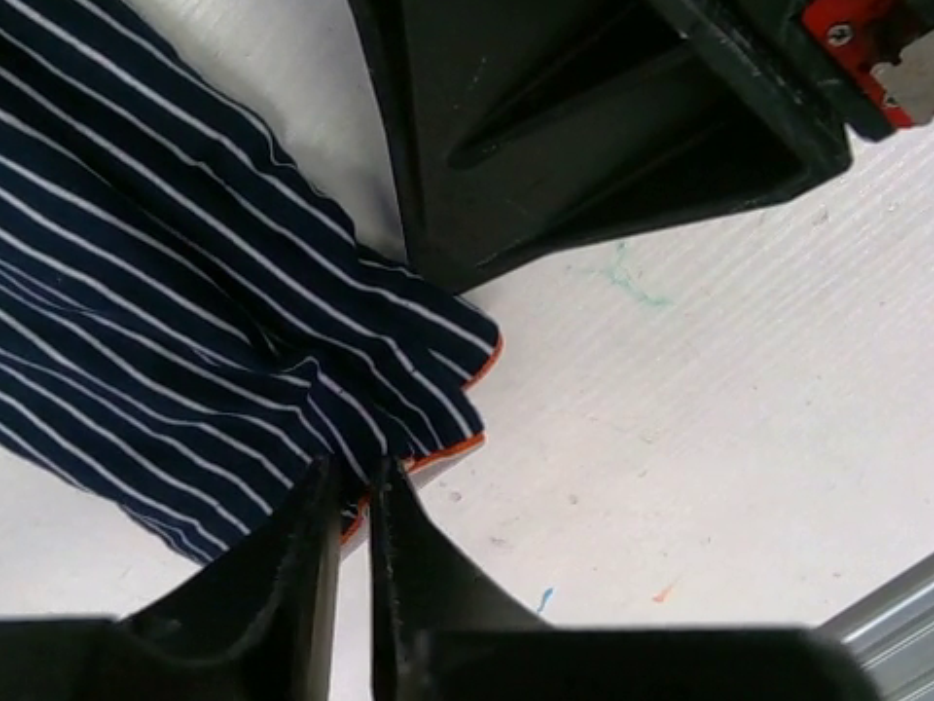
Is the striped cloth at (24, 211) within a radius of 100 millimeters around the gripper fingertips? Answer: yes
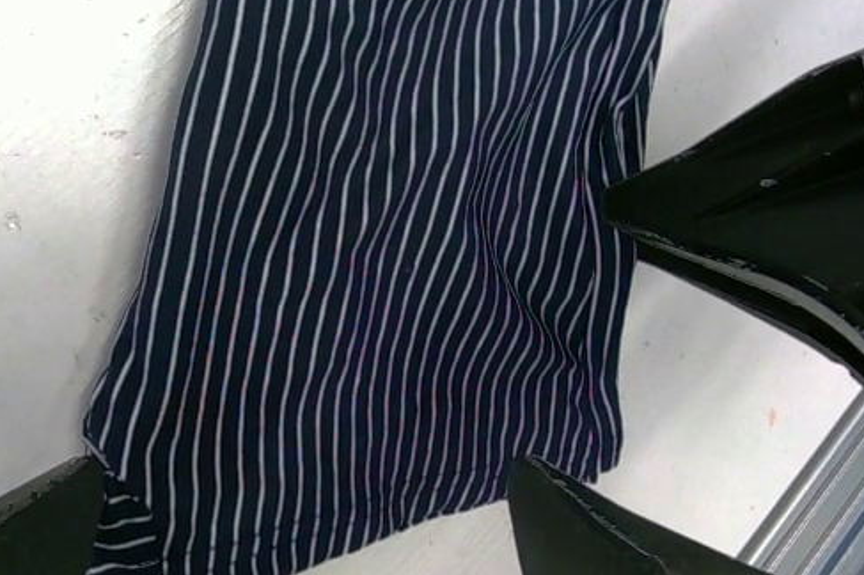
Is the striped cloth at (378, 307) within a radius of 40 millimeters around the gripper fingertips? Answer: no
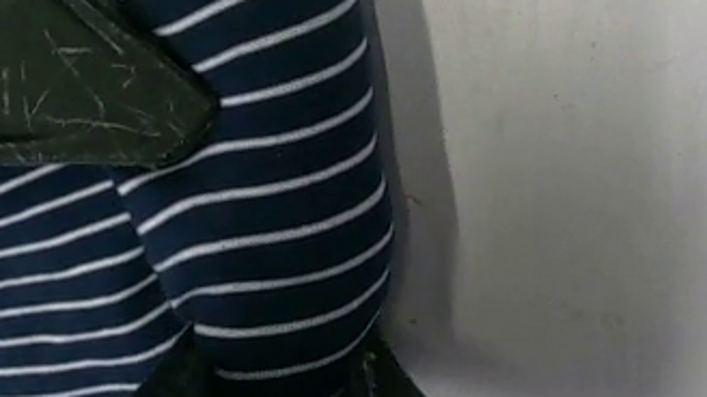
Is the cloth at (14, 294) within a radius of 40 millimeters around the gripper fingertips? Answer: no
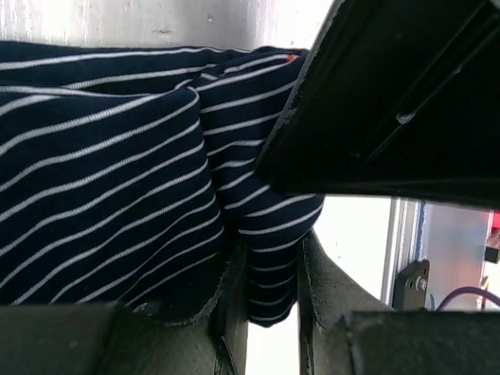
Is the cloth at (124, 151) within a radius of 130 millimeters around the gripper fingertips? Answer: yes
